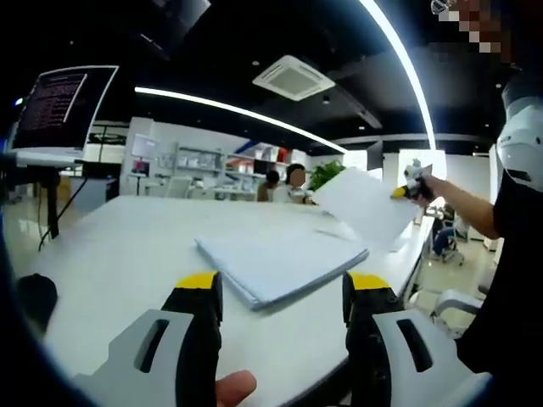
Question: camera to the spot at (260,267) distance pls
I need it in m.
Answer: 0.238

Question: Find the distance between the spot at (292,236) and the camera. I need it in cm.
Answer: 45.2

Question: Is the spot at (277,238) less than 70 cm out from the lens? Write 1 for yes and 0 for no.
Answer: 1

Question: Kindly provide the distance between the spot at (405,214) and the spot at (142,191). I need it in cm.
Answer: 346.7

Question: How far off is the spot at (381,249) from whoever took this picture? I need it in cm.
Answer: 40.1

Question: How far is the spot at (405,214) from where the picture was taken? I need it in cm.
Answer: 40.5

